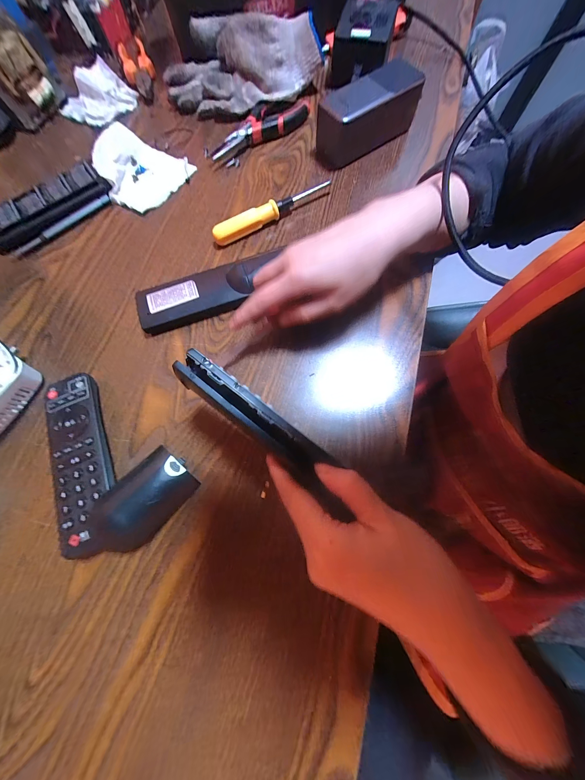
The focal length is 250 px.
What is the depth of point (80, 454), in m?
0.212
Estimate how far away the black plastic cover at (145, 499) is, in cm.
21.3
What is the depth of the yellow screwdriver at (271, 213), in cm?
30.7
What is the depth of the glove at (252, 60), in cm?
38.8
